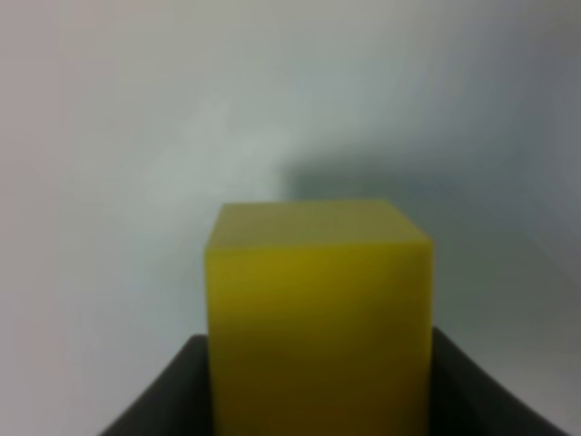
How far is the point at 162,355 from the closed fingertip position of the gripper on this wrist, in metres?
0.093

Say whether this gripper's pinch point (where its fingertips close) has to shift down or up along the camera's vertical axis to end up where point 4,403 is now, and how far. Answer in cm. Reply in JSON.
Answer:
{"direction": "down", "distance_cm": 3.8}

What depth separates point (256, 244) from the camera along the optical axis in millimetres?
103

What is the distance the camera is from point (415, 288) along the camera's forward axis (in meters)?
0.105

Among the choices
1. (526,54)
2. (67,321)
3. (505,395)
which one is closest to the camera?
(505,395)

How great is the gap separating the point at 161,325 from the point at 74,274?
0.035m

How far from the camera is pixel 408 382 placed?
0.105 m

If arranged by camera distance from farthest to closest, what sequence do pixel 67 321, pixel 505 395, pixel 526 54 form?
pixel 67 321 > pixel 526 54 > pixel 505 395

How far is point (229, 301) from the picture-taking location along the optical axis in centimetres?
10.1

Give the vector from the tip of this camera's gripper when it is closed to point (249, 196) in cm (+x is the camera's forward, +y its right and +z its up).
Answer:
(6.6, -1.7, 3.7)

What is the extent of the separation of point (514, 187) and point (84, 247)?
5.67 inches

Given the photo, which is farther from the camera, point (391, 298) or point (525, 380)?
point (525, 380)

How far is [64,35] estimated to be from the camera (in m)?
0.182

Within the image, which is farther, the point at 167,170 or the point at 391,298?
the point at 167,170

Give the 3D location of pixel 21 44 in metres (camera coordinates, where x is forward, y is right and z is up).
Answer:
(0.183, -0.089, 0.057)

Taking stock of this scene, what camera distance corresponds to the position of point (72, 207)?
0.190 metres

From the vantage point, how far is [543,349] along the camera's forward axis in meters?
0.184

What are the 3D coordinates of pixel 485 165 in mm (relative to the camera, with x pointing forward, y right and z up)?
(176, 61, 17)

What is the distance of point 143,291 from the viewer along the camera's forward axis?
0.194 m

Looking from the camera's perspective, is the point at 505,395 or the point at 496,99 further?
the point at 496,99

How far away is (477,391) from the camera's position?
0.088 metres

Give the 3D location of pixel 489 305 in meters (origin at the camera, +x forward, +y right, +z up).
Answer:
(0.184, 0.065, -0.029)

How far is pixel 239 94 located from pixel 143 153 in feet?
0.124

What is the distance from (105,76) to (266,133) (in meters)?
0.056

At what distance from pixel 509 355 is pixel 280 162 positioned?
10.0cm

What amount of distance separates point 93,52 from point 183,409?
0.131 metres

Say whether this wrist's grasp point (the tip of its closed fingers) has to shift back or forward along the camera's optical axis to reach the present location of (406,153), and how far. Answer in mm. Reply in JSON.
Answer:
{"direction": "forward", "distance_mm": 58}
